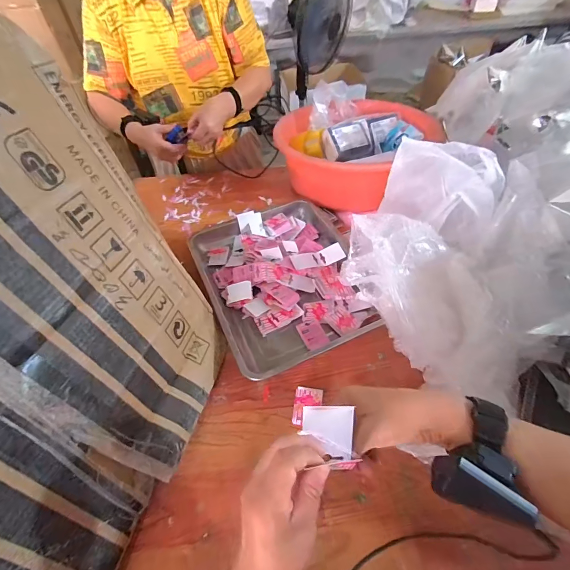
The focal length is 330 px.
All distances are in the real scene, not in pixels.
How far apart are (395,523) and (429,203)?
1.697ft

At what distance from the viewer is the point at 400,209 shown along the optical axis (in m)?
0.635

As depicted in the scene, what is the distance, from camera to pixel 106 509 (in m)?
0.431

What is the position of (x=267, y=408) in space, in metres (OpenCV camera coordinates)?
(-0.032, 0.221, 0.591)

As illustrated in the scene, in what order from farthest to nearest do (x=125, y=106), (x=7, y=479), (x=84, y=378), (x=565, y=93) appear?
(x=125, y=106) → (x=565, y=93) → (x=84, y=378) → (x=7, y=479)

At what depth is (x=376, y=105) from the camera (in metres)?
1.064

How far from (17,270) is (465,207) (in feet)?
2.209

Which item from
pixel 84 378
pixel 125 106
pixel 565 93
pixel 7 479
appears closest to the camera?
pixel 7 479

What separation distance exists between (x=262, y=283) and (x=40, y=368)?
1.464 ft

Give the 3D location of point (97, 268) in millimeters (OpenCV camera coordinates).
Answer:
(-258, -23, 459)

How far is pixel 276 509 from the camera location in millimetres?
249

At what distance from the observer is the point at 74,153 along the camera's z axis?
460 mm

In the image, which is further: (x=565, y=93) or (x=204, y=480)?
(x=565, y=93)

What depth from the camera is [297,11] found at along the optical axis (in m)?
1.580

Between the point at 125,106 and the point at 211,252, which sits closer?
the point at 211,252

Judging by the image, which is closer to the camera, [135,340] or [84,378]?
[84,378]

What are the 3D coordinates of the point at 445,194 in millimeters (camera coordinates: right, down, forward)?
(281, -158, 583)

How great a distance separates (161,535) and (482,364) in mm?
537

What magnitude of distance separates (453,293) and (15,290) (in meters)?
0.611

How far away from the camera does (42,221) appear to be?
405 millimetres

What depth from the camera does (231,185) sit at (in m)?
1.051

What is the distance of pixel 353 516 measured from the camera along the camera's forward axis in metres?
0.486

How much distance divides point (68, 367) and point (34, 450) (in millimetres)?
92
